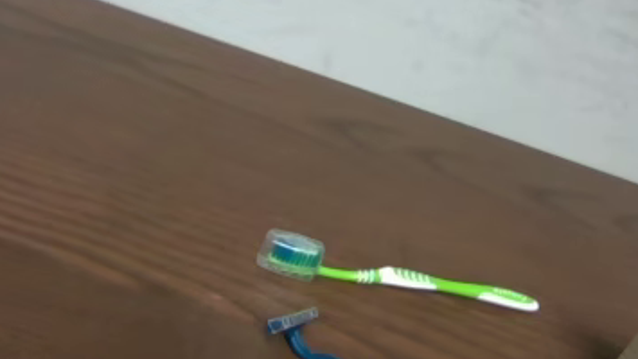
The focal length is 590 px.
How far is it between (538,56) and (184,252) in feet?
1.300

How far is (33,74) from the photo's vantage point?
0.470 meters

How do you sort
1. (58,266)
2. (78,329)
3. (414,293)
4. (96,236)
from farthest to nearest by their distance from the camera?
(414,293) > (96,236) > (58,266) > (78,329)

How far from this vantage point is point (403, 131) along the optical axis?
0.552 meters

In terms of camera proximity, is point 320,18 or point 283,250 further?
point 320,18

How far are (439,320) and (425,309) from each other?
0.011 metres

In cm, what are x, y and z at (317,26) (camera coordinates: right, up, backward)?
(0.0, 15.2, -58.6)

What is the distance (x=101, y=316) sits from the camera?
0.985 feet

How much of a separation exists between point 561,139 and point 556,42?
0.107 m

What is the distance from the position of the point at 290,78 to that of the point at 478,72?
18.9 centimetres

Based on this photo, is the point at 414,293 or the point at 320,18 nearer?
the point at 414,293

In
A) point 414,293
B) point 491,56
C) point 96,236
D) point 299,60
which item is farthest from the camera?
point 299,60

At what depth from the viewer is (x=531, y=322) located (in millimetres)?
372

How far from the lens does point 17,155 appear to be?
0.387m

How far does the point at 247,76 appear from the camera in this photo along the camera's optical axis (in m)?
0.561

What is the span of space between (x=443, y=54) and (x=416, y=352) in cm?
34.2

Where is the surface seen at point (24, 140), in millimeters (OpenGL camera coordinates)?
(-185, 24, -400)

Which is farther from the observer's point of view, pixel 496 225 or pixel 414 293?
pixel 496 225

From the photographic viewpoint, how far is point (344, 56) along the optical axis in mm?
596

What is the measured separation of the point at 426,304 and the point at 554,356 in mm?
88

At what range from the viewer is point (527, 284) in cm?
40.5

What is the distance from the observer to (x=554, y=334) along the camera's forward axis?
1.205 feet

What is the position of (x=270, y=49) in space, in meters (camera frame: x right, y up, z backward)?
(-0.047, 0.132, -0.607)
